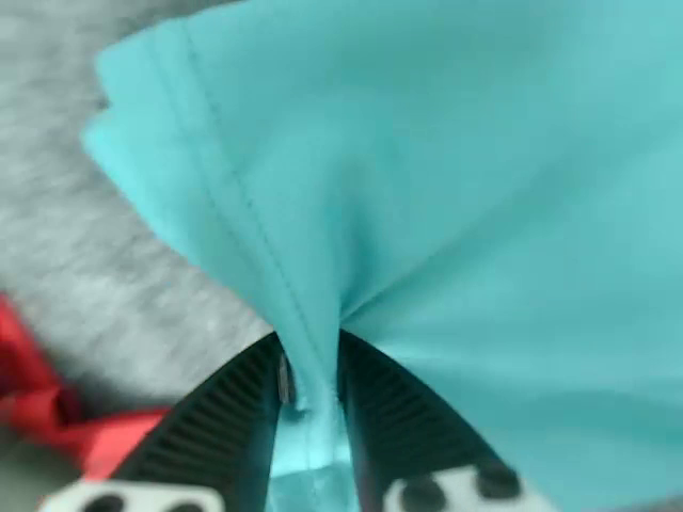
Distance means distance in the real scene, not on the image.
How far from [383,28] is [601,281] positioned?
0.087 metres

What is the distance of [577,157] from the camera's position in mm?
118

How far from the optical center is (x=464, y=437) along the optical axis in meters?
0.088

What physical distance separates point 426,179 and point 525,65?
0.107 feet

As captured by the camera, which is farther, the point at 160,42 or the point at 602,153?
the point at 602,153

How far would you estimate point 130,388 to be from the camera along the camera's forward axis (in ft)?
0.453

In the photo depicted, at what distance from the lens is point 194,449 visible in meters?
0.087

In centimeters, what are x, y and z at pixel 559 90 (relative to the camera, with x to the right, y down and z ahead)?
(5.1, -3.8, 11.1)

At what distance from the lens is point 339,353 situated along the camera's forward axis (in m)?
0.123

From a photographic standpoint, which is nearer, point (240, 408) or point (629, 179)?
point (240, 408)

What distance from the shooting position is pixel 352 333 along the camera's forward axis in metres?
0.131

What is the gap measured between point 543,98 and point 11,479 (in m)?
0.155

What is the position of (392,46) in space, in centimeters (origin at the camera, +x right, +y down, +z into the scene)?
(1.1, -4.4, 10.2)

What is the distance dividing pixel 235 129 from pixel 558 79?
7.4cm

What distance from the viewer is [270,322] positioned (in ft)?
0.409

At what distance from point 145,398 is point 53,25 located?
0.319 ft

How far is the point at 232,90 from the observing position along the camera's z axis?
101 mm

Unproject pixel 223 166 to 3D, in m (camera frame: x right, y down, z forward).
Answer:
(-0.026, -0.020, 0.108)

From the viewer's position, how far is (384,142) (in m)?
0.112

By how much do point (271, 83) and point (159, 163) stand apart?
30 millimetres
